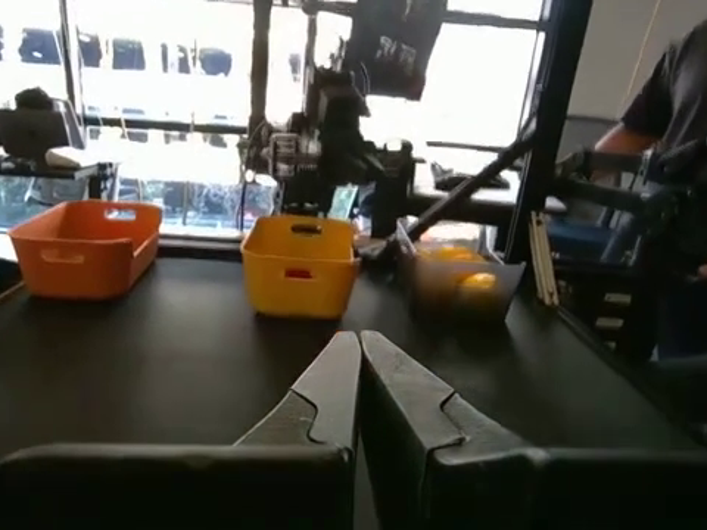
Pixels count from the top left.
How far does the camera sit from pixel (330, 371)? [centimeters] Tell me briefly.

The depth of pixel (330, 371) is 8.3 centimeters.

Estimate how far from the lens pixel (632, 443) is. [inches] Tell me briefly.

Pixel (632, 443) sits 16.1 inches from the camera.

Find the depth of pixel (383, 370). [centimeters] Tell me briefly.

Measured from the camera, pixel (383, 370) is 8.5 centimeters away.

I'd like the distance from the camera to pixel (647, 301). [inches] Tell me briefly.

Looking through the camera, pixel (647, 301) is about 32.2 inches away.

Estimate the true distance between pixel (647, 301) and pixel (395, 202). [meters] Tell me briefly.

The distance from pixel (647, 301) to pixel (395, 202) is 0.488 meters.

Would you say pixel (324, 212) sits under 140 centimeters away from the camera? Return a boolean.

true

